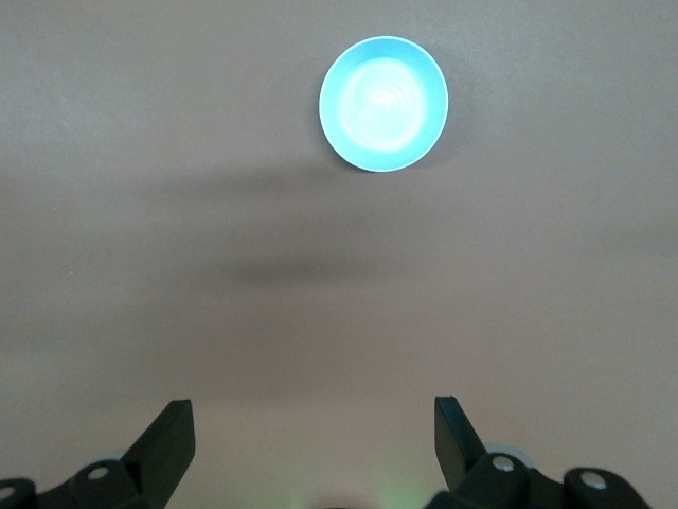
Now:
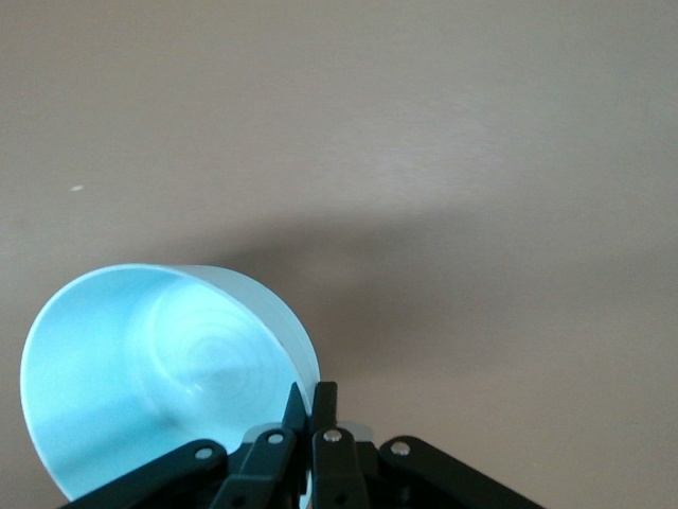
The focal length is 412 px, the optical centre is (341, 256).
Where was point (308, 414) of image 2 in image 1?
on the gripper
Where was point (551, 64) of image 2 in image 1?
out of view
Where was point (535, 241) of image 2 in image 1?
[578, 62]
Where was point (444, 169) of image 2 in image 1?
out of view
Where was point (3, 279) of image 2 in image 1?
[184, 49]
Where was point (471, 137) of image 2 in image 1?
out of view
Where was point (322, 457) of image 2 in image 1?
on the gripper
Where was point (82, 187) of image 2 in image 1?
out of view
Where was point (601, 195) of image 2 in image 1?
[634, 31]
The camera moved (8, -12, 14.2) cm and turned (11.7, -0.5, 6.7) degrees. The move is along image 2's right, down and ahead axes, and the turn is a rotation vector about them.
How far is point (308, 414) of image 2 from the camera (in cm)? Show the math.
In image 1: it moves with the camera, so can't triangulate
Estimated depth ≈ 14.1 cm
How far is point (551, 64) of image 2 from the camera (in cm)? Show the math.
In image 1: out of view, so can't triangulate
Estimated depth ≈ 27.0 cm
